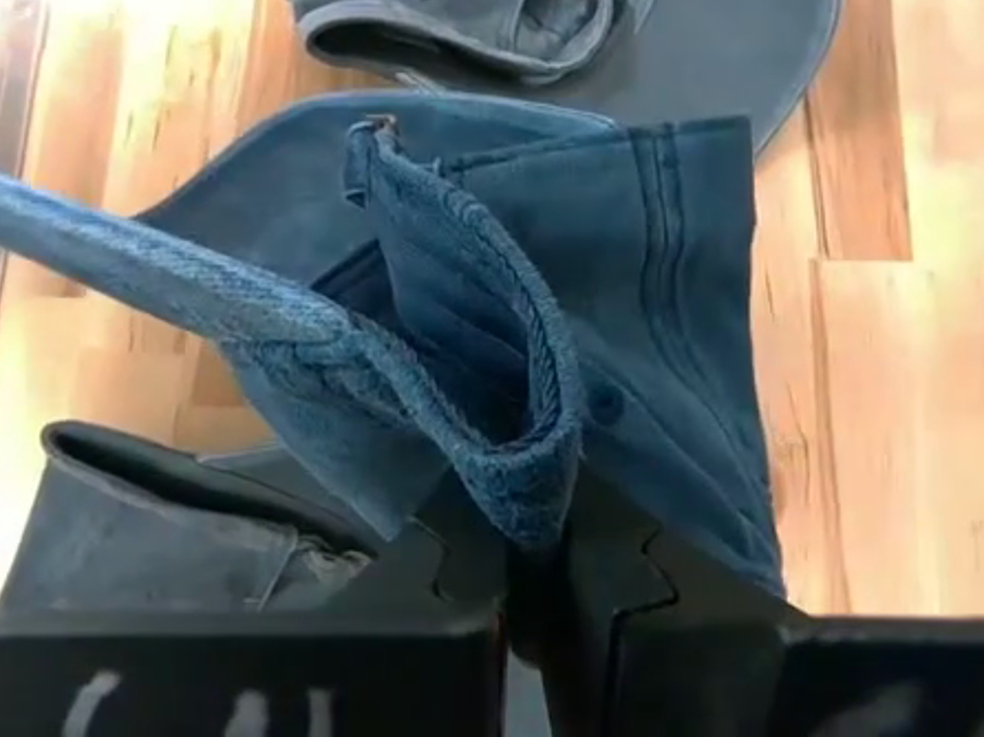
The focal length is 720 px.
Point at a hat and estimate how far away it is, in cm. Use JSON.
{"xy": [643, 31], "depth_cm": 30.7}
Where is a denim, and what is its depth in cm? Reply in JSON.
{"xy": [142, 539], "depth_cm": 27.9}
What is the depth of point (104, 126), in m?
0.33
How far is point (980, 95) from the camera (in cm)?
31.2
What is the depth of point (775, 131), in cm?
30.3
